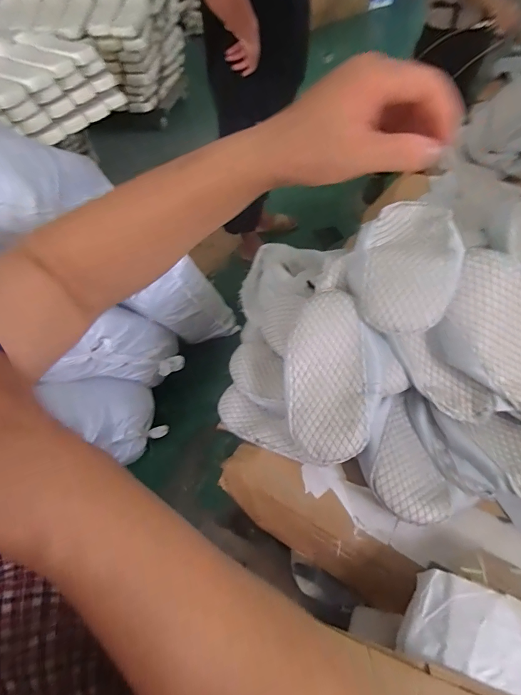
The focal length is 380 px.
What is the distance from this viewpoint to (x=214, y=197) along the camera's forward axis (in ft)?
0.916

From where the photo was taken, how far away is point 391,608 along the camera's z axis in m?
0.620

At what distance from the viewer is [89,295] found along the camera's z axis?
12.72 inches

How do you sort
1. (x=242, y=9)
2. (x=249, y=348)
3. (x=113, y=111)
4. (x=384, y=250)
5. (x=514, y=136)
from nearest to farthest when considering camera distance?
(x=384, y=250)
(x=249, y=348)
(x=242, y=9)
(x=514, y=136)
(x=113, y=111)

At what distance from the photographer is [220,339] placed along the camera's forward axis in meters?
1.799

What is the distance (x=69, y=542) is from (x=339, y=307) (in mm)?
669

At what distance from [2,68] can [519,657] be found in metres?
2.781

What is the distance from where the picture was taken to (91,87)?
83.61 inches

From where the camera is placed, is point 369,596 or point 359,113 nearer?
point 359,113

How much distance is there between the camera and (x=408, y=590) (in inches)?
24.33

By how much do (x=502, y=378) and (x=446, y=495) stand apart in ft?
0.743

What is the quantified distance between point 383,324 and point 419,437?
259 mm

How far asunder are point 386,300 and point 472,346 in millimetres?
167

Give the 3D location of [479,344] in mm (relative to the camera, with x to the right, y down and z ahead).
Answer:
(382, -6, 660)

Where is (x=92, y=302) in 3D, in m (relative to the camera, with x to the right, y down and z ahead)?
(-0.146, -0.039, 0.329)

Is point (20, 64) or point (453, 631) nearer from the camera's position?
point (453, 631)

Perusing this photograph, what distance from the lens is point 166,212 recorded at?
0.944 feet

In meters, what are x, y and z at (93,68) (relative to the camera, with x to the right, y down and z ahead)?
(-0.939, -1.570, 2.136)

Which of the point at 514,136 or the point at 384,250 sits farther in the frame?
the point at 514,136

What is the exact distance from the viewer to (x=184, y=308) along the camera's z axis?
142.8cm

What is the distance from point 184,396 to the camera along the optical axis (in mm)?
1676

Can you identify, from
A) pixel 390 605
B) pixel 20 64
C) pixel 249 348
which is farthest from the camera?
pixel 20 64

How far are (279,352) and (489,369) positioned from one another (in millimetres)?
421
